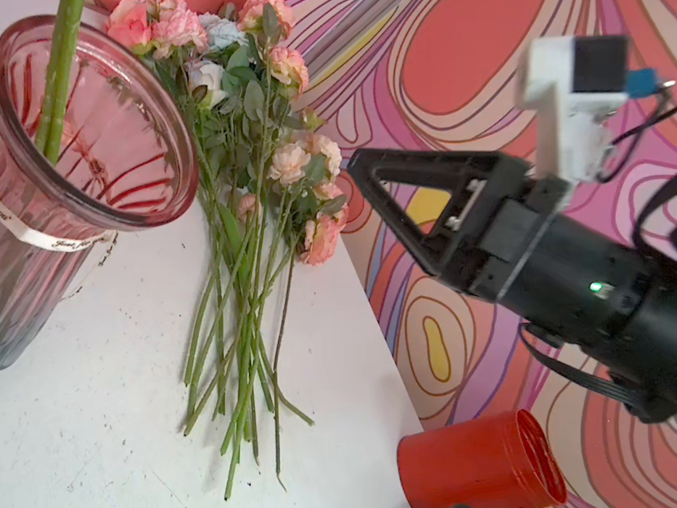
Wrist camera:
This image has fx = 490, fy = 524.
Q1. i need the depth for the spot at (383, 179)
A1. 31.4 centimetres

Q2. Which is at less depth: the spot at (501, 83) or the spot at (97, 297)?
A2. the spot at (97, 297)

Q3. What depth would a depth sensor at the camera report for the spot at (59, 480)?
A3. 30.1 centimetres

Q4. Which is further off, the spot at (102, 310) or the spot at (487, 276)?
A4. the spot at (102, 310)

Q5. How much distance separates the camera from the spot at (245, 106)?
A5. 65.6 centimetres

